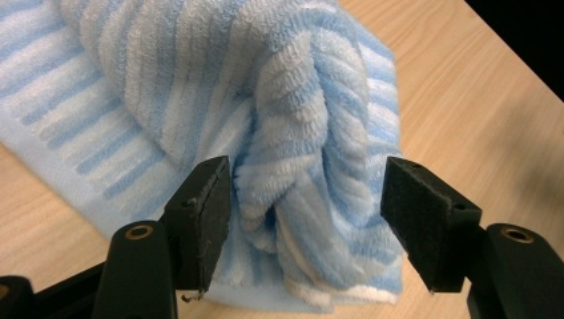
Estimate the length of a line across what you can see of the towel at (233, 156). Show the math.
True size ≈ 19.2 cm
Edge pixels: (17, 156), (401, 156)
Apparent size = 401 - 17 = 384 px
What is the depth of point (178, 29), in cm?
11.9
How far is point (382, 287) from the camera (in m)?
0.14
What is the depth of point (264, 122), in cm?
11.8
